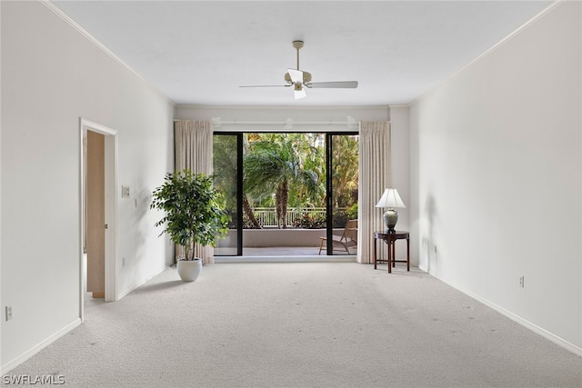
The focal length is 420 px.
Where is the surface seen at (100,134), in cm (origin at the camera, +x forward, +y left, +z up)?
(480, 219, 68)

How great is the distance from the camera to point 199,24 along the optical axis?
368cm

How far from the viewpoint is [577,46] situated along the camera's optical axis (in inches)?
124

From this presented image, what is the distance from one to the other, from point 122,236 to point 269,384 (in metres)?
2.98

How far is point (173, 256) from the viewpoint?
703 centimetres

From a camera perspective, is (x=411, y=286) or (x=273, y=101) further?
(x=273, y=101)

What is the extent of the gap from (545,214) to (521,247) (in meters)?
0.47

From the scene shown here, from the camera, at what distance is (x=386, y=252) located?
23.9 ft

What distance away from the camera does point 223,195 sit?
23.9 feet

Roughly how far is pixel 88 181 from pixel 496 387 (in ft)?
14.7

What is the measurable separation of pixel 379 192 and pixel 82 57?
4.93m

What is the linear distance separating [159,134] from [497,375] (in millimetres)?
5305

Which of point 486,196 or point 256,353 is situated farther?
point 486,196

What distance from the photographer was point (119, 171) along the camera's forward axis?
15.8ft

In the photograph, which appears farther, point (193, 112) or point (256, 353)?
point (193, 112)

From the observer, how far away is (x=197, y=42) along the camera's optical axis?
13.5 ft

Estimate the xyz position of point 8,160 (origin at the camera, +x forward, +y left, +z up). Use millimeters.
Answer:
(2896, 1958, 233)

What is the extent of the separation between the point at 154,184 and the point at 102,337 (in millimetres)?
2863

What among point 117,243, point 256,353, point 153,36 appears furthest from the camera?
point 117,243

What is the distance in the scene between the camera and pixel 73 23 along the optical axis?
12.1 ft

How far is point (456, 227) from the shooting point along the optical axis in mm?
5301

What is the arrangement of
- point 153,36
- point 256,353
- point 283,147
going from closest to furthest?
point 256,353
point 153,36
point 283,147

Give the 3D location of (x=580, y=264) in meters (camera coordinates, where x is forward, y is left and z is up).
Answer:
(3.15, -2.18, -0.53)
